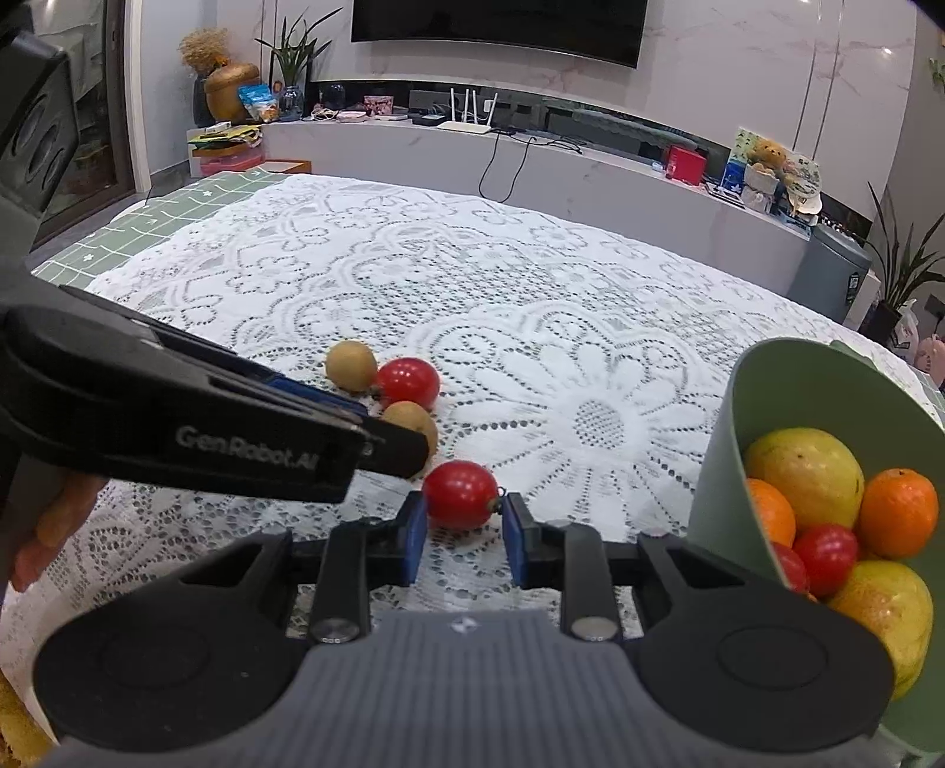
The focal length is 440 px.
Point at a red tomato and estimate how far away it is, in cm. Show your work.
Pixel: (461, 494)
Opposite edges: (453, 460), (470, 530)
Size in the image = √((470 − 453)² + (530 − 460)²) = 72 px
Physical size ≈ 2.4 cm
Distance = focal length × physical size / size in the image = 440 × 2.4 / 72 = 14.7 cm
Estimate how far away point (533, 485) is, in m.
0.20
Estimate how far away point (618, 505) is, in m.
0.19
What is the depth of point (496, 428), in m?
0.22
